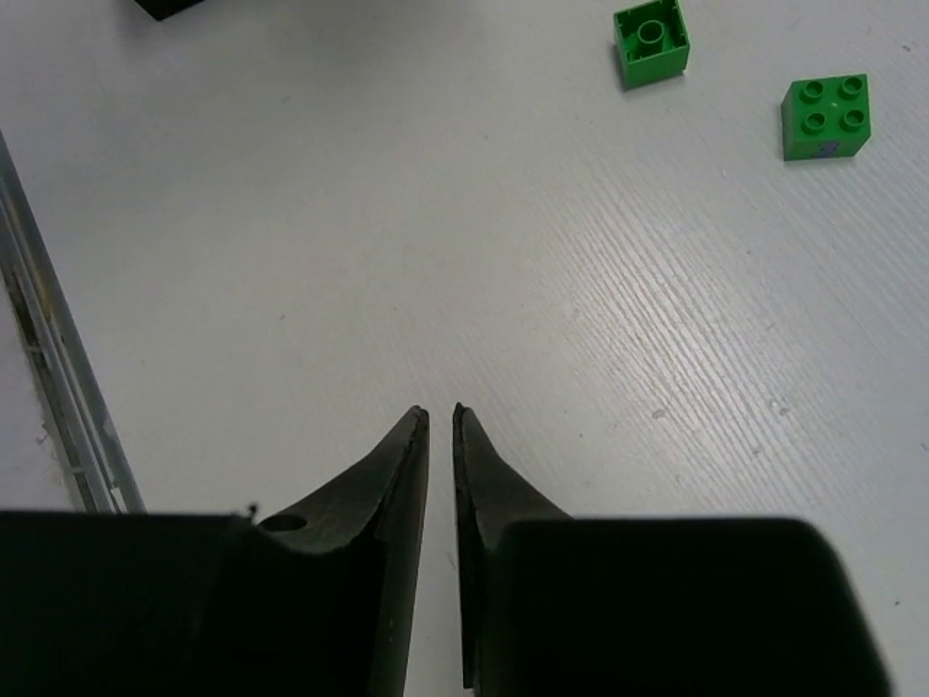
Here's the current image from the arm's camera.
1. is the metal rail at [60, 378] on the gripper's right side
(yes/no)
no
2. I need the approach-axis distance from the fingertips to the metal rail.
approx. 14.8 cm
